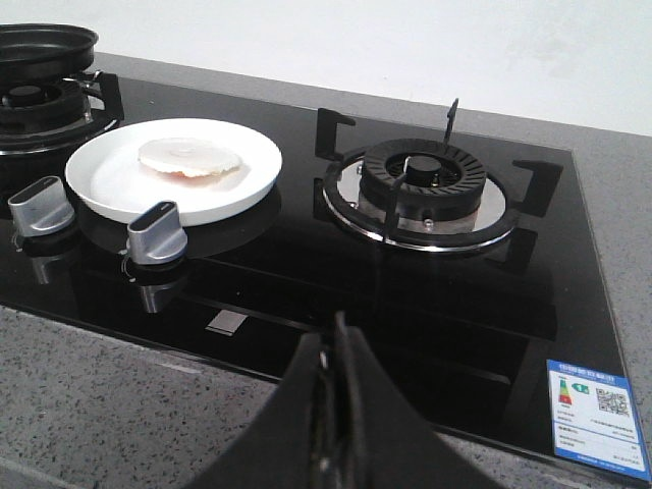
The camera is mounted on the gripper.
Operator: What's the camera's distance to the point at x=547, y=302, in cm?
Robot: 35.6
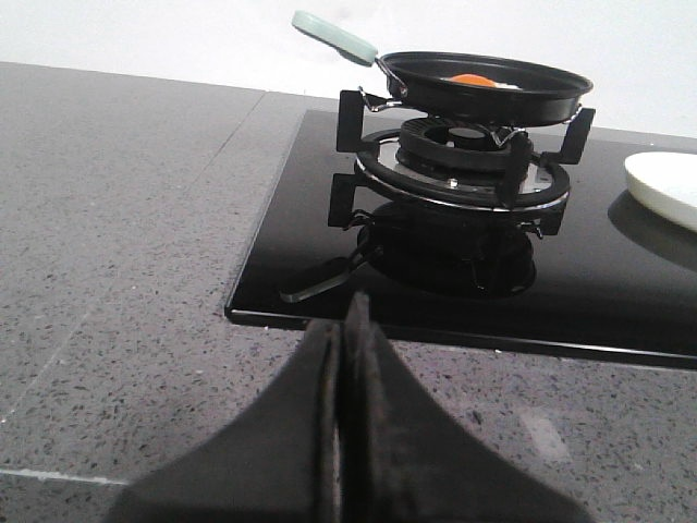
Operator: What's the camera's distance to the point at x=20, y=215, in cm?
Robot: 31.6
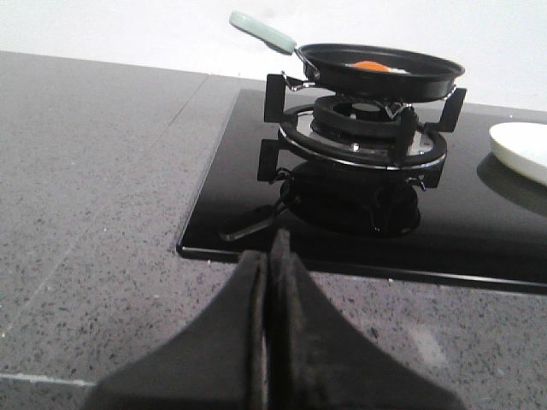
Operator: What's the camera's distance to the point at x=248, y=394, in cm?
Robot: 5.4
